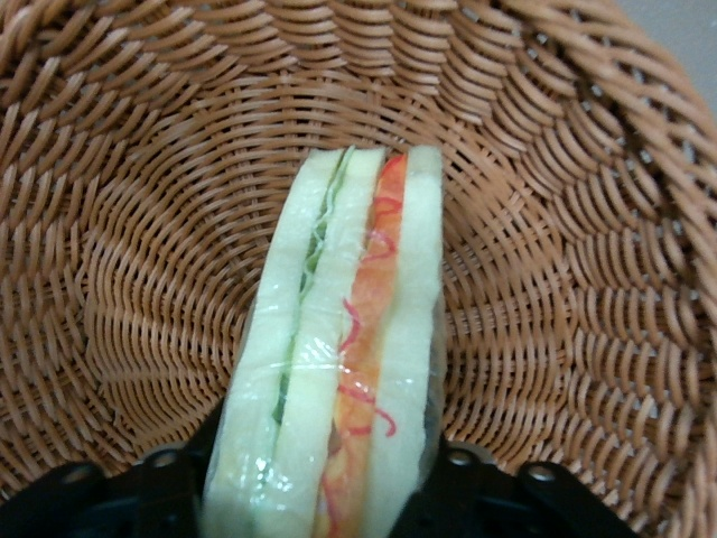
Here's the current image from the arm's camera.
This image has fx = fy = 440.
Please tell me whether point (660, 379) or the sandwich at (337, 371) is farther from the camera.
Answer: point (660, 379)
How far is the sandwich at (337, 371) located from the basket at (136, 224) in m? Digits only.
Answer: 0.127
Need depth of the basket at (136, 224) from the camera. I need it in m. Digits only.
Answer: 0.183
